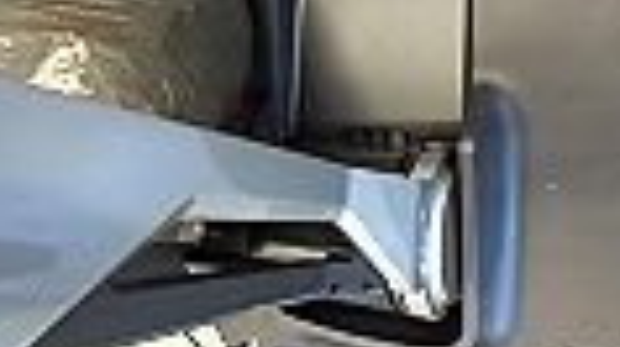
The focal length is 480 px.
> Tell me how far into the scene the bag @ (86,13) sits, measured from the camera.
29.4 cm, roughly.
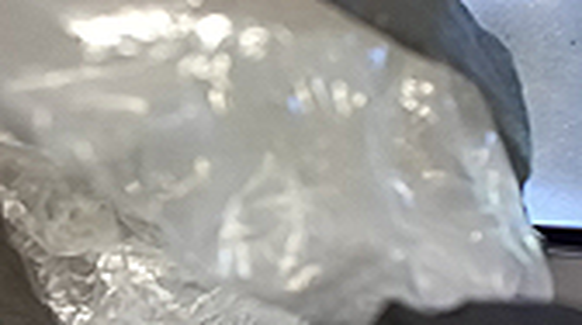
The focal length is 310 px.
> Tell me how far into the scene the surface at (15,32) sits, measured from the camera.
16.1 cm, roughly.
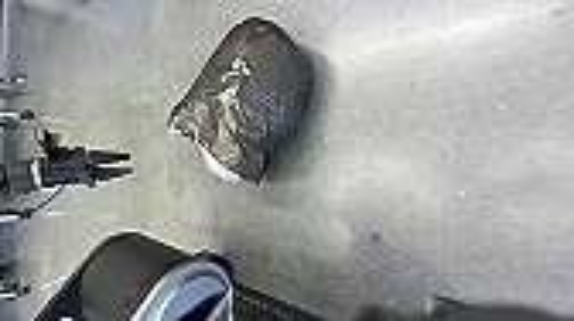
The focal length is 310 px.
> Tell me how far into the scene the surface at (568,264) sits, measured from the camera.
44.9 cm, roughly.
